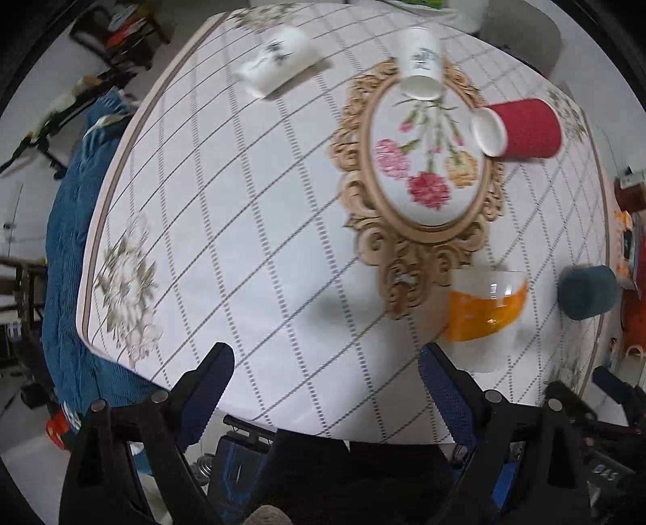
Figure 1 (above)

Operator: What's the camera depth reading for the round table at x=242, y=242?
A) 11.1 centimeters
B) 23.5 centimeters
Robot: B
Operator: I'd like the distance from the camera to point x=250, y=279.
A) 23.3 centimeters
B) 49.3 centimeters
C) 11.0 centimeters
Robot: A
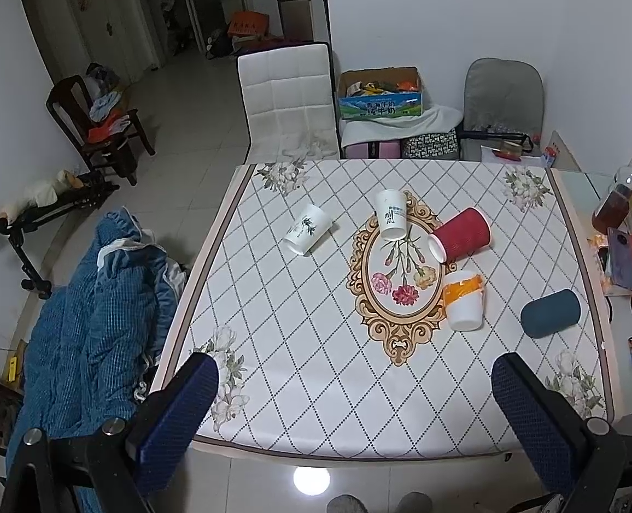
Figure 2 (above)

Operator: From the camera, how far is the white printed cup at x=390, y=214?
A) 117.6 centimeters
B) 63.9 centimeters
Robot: B
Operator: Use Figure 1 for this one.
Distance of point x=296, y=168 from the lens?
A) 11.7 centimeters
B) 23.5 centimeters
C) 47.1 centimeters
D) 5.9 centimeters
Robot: B
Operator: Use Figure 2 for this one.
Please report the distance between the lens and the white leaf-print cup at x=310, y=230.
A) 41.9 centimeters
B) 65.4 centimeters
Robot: B
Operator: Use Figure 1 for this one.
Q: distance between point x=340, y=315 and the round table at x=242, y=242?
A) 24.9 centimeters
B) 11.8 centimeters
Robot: B
